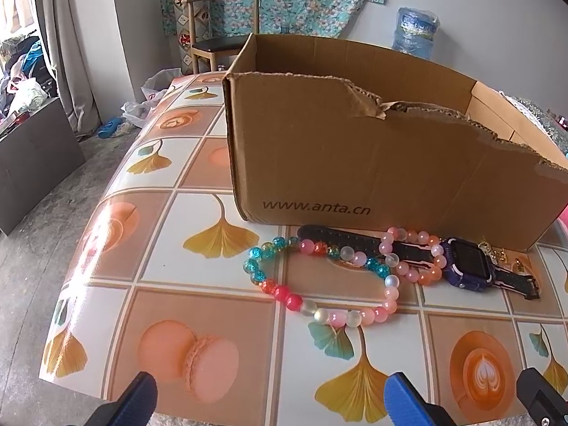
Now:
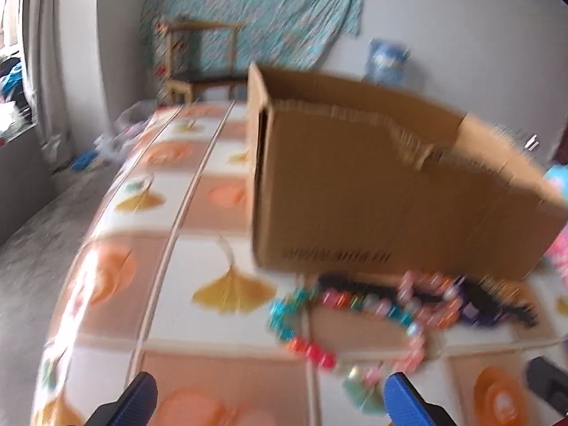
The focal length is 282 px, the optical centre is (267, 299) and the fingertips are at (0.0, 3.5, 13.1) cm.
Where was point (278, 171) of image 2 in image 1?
[246, 130]
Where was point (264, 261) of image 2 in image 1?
[248, 213]
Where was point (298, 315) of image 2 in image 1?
[275, 260]
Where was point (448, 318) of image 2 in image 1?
[430, 276]
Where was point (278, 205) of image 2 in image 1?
[251, 161]
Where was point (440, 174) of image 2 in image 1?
[409, 127]
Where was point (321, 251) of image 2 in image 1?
[299, 203]
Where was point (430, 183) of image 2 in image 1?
[400, 137]
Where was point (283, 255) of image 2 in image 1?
[263, 207]
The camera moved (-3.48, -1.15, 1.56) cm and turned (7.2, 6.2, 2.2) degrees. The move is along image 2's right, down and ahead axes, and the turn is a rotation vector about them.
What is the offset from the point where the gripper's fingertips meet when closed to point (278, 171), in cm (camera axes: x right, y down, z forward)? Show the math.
In image 1: (246, 130)
Lens distortion: large, but it has little effect on this depth
With the camera's turn undone = (246, 130) rotated by (-7.2, -6.2, -2.2) degrees = (212, 174)
Shift in x = 212 − 278 = -66 px
Pixels from centre = 212 − 267 = -55 px
Depth = (focal length × move right − pixels from centre × move ahead) ÷ shift = (282 × (-3.48) − (-55) × 1.56) ÷ (-66) = (-981.36 − (-85.8)) ÷ (-66) = -895.56 ÷ (-66) = 13.6 cm
Right of the camera ≈ 0.6 cm
Down from the camera ≈ -6.7 cm
From the fingertips = (right, down, depth) − fingertips = (0.6, -6.7, 13.6) − (0.0, 3.5, 13.1) = (0.6, -10.2, 0.5) cm
Between the fingers? no
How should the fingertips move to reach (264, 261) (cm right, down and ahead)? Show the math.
In image 1: (248, 213)
Lens distortion: small
With the camera's turn undone = (248, 213) rotated by (-7.2, -6.2, -2.2) degrees = (215, 251)
Shift in x = 215 − 264 = -49 px
Pixels from centre = 215 − 267 = -52 px
Depth = (focal length × move right − pixels from centre × move ahead) ÷ shift = (282 × (-3.48) − (-52) × 1.56) ÷ (-49) = (-981.36 − (-81.12)) ÷ (-49) = -900.24 ÷ (-49) = 18.4 cm
Right of the camera = (x − centre x) × depth ÷ focal length = (264 − 267) × 18.4 ÷ 282 = -0.2 cm
Down from the camera = (y − centre y) × depth ÷ focal length = (261 − 299) × 18.4 ÷ 282 = -2.5 cm
From the fingertips = (right, down, depth) − fingertips = (-0.2, -2.5, 18.4) − (0.0, 3.5, 13.1) = (-0.2, -6.0, 5.3) cm
Between the fingers? no
